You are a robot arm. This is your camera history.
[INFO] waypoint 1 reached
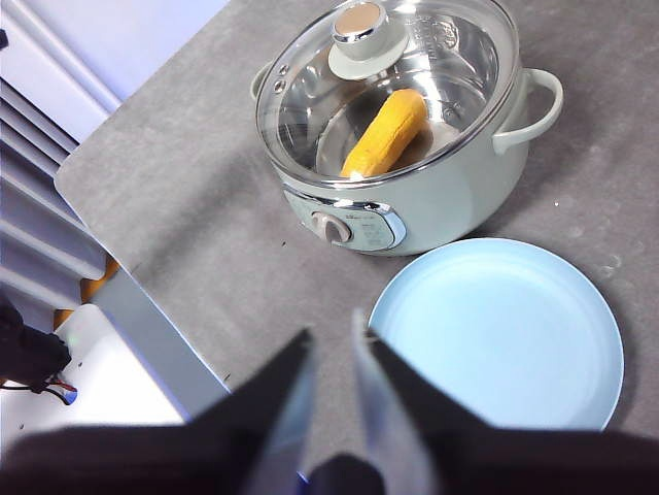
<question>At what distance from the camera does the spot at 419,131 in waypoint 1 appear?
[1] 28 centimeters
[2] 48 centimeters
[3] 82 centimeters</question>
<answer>[2]</answer>
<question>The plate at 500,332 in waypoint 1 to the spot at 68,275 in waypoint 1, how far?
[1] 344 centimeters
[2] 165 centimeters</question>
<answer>[2]</answer>
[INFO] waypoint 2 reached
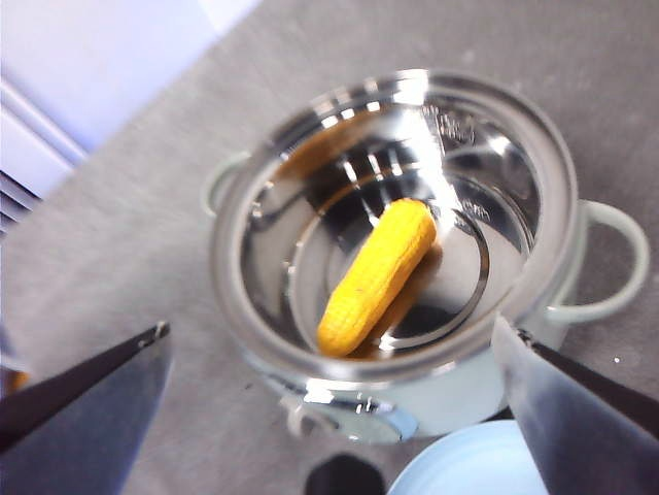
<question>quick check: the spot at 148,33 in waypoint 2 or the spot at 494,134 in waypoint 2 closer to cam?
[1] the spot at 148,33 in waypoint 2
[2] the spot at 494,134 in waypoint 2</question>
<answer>[2]</answer>
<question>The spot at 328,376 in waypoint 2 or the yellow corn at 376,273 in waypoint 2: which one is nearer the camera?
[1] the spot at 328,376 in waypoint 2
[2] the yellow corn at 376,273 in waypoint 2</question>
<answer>[1]</answer>
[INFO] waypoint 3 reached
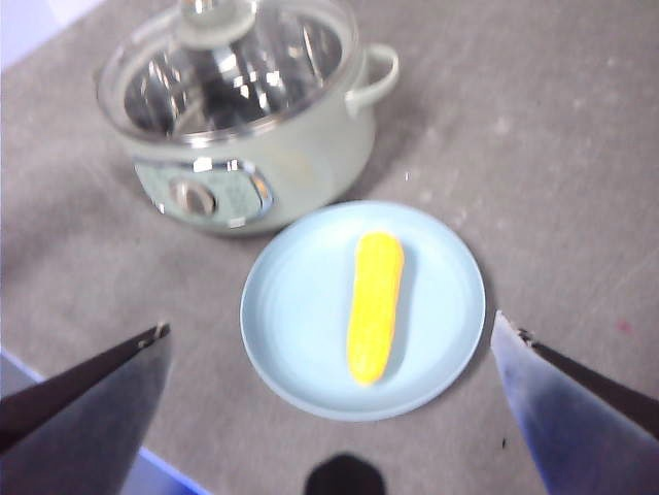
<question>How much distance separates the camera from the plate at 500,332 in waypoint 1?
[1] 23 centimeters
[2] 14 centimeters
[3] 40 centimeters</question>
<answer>[3]</answer>
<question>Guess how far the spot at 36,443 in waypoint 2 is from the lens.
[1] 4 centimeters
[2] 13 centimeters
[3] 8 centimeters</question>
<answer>[3]</answer>
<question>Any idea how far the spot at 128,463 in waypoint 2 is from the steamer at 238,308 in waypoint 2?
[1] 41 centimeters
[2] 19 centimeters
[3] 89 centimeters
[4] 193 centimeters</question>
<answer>[2]</answer>
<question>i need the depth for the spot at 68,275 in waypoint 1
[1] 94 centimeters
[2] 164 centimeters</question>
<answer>[2]</answer>
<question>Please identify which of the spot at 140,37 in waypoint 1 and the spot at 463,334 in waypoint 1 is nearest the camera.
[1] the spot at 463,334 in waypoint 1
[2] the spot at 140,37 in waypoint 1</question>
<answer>[1]</answer>
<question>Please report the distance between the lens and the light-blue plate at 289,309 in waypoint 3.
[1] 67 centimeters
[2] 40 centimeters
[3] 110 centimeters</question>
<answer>[2]</answer>
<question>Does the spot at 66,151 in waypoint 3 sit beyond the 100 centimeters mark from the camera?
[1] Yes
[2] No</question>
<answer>[2]</answer>
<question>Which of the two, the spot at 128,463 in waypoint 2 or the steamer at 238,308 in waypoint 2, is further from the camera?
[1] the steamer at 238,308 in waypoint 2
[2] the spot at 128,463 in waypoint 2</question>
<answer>[1]</answer>
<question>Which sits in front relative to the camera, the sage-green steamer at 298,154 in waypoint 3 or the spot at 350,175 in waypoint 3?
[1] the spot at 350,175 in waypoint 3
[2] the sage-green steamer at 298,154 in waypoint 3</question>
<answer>[2]</answer>
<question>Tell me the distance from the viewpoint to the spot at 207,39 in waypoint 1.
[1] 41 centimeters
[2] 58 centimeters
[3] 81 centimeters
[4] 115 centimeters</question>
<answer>[3]</answer>
